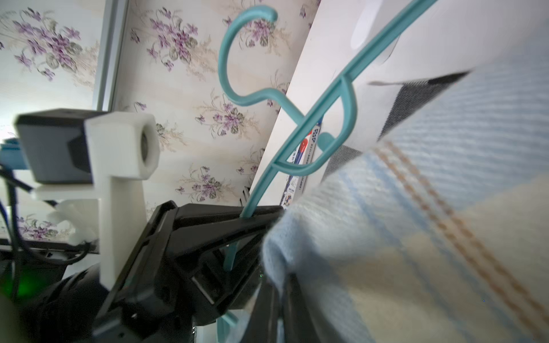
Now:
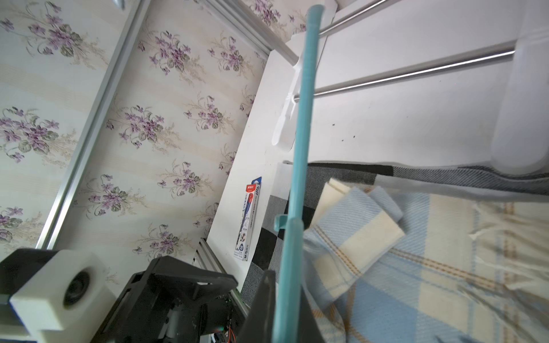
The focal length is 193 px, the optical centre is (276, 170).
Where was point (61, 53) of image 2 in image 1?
out of view
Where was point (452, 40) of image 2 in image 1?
out of view
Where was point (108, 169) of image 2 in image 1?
[140, 96]
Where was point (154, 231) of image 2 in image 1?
[195, 173]
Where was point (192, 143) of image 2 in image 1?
[234, 66]
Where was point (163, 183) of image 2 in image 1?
[201, 118]
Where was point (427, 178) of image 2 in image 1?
out of view
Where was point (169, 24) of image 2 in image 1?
out of view
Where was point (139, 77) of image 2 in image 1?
out of view
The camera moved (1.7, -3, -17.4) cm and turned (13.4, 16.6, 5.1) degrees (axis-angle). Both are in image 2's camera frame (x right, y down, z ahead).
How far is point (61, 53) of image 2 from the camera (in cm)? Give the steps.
In image 1: out of view, so can't triangulate
Depth ≈ 46.7 cm
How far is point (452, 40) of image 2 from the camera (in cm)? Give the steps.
In image 1: out of view, so can't triangulate
Depth ≈ 26.7 cm
